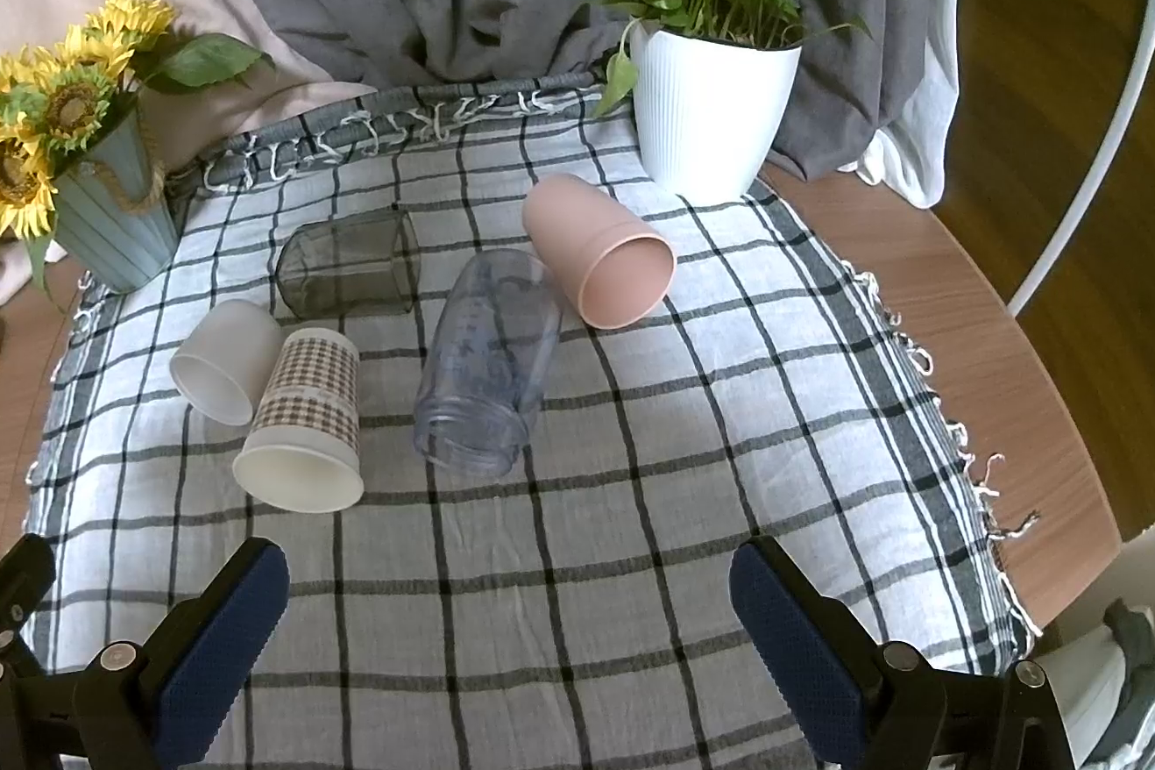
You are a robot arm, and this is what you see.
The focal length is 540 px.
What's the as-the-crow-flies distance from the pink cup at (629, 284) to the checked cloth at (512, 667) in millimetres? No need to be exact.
256 mm

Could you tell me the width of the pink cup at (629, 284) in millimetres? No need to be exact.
64 mm

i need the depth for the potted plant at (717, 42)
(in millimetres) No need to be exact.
299 mm

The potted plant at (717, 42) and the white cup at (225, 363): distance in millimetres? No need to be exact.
390 mm

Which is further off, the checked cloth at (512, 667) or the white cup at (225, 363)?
the white cup

